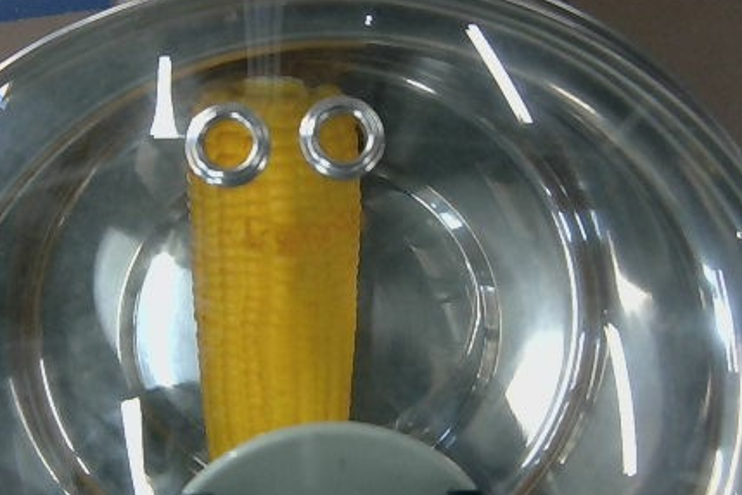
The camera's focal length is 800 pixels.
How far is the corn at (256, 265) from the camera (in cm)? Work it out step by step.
Physical span ≈ 4.7 cm
Opposite edges: (194, 269), (356, 260)
Apparent span = √((356 − 194)² + (269 − 260)²) = 162 px
Depth = focal length × physical span ÷ apparent span = 800 × 4.7 ÷ 162 = 23.2 cm
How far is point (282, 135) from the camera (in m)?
0.22
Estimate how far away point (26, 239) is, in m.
0.24
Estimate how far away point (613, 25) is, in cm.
29.8
